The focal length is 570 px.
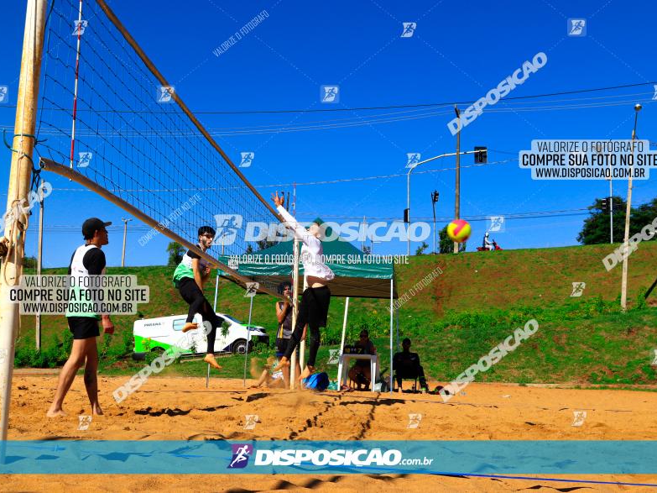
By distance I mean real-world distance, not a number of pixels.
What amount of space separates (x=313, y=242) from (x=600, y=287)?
27135 mm

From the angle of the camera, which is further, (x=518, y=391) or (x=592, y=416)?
(x=518, y=391)

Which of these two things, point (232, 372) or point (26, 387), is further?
point (232, 372)

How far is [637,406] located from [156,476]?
8719mm

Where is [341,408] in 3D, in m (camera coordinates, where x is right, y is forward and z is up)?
(0.14, 6.14, -1.75)

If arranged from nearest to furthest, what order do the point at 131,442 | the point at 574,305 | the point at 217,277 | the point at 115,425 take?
the point at 131,442 → the point at 115,425 → the point at 217,277 → the point at 574,305

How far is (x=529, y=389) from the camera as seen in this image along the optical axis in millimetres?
13263

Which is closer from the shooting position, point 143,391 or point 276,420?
point 276,420

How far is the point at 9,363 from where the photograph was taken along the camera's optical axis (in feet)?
9.85

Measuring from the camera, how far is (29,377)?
11.3 meters

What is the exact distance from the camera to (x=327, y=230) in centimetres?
1343

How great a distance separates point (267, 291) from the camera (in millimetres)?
8736

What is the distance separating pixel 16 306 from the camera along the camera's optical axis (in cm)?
309

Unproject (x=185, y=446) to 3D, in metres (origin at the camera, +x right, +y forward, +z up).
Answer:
(-0.94, 3.74, -1.31)

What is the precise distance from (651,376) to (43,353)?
16948 mm

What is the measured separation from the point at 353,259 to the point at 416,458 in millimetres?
7622

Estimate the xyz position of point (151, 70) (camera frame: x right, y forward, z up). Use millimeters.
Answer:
(-1533, 4929, 1518)

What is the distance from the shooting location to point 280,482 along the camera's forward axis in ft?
9.81

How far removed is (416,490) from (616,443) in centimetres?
293

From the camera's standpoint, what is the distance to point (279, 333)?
1016cm

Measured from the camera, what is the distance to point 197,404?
6.03 m

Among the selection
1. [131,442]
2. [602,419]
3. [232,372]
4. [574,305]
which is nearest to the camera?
[131,442]

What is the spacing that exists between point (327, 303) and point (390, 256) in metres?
5.04
